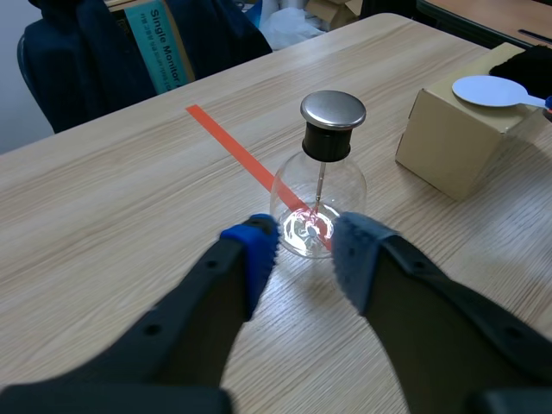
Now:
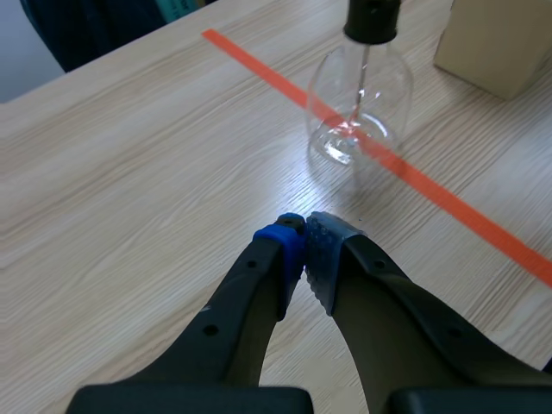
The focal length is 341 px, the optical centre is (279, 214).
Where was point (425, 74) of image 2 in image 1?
[387, 169]
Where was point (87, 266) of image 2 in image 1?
[38, 342]
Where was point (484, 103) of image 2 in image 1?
[438, 202]
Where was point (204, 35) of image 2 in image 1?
[189, 111]
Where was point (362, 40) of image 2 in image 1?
[318, 158]
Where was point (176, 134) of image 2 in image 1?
[148, 209]
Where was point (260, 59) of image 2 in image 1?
[237, 140]
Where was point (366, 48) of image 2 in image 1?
[322, 162]
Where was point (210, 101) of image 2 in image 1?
[185, 177]
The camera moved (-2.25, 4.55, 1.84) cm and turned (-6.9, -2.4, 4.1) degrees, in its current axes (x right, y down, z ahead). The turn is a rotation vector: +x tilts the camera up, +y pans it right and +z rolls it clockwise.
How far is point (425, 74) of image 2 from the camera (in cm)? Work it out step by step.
Match in image 1: (387, 169)
Lens distortion: small
Without the rotation = (387, 169) rotated by (6.9, 2.4, -4.1) degrees = (401, 117)
Shift in y = 117 - 74 = 43 px
Pixels from centre = 117 - 214 = -97 px
Depth = (focal length * move down - pixels from centre * move ahead) / shift = (341 * 4.55 - (-97) * 1.84) / 43 = (1551.55 - (-178.48)) / 43 = 1730.03 / 43 = 40.2 cm
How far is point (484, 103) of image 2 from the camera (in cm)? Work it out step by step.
Match in image 1: (438, 202)
Lens distortion: small
Without the rotation = (438, 202) rotated by (6.9, 2.4, -4.1) degrees = (455, 148)
Shift in y = 148 - 103 = 45 px
Pixels from centre = 148 - 214 = -66 px
Depth = (focal length * move down - pixels from centre * move ahead) / shift = (341 * 4.55 - (-66) * 1.84) / 45 = (1551.55 - (-121.44)) / 45 = 1672.99 / 45 = 37.2 cm
